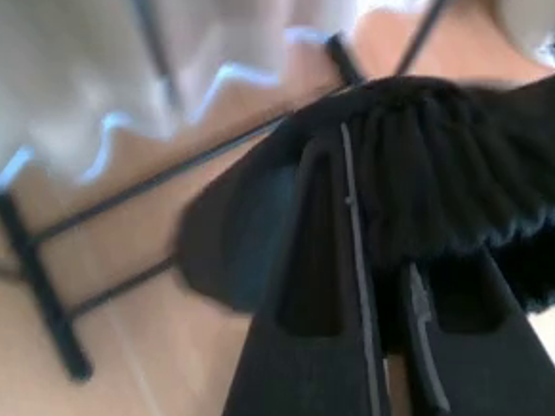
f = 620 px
The spot at (218, 35) is how far from the camera (feet)? Spell it out.
Answer: four feet
Compute the depth of the spot at (35, 315) in camera coordinates. In feet, please. Spell it out.
Answer: four feet
The spot at (290, 29) is how far from the camera (feet)? Spell it out.
Answer: four feet
Please give distance of the spot at (290, 29) from the spot at (96, 395). In feet, please. Spell it out.
Answer: three feet
how far between the spot at (35, 315) and the spot at (218, 35)
In feet, please. Spell it out.
Answer: two feet
Looking at this photo, what's the depth of the spot at (96, 395) (feet)? Spell it out.
Answer: four feet
Let me check the distance from the spot at (554, 41) to the spot at (29, 228). In feet, please. Spell it out.
Answer: four feet
